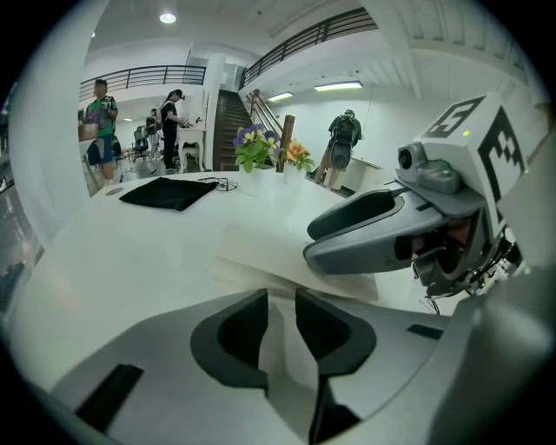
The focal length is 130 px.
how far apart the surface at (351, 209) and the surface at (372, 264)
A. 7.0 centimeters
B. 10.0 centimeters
A. 7.0 centimeters
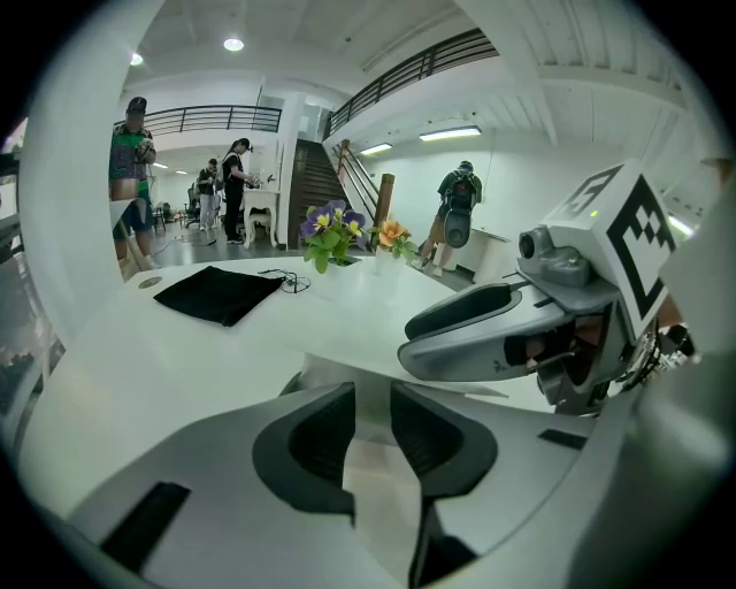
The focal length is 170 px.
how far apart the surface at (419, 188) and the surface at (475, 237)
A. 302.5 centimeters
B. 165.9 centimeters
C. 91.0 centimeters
B. 165.9 centimeters
